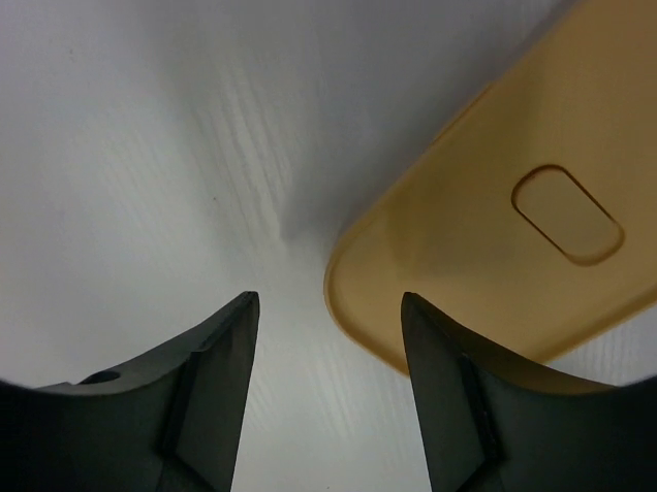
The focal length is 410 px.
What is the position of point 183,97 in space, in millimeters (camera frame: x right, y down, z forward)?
(-50, -52, 140)

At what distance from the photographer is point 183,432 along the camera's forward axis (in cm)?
7.4

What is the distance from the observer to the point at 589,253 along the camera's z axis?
14.4 cm

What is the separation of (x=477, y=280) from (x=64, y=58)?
16.9cm

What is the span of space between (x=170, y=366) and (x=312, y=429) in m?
0.17

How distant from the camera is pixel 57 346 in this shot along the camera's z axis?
221 millimetres

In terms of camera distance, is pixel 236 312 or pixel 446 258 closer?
pixel 236 312

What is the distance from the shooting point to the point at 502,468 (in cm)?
6.5

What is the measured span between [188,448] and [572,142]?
13.5 centimetres

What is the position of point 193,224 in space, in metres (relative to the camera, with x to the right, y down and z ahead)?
(-0.056, -0.009, 0.167)

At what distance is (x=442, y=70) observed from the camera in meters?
0.12

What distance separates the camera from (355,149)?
14.2 cm

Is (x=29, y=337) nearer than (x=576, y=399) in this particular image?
No

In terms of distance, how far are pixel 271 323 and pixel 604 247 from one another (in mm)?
140

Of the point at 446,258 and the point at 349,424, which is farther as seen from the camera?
the point at 349,424

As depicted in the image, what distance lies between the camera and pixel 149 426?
0.06m

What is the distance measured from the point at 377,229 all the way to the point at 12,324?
20.5 cm

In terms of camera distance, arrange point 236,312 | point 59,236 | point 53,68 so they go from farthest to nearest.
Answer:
1. point 59,236
2. point 53,68
3. point 236,312

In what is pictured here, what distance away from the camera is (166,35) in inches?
5.15

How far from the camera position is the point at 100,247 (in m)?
0.18

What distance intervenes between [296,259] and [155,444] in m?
0.11

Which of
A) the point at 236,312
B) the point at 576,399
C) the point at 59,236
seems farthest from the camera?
the point at 59,236

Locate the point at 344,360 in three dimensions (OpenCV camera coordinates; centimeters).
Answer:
(0.8, 5.6, 19.7)
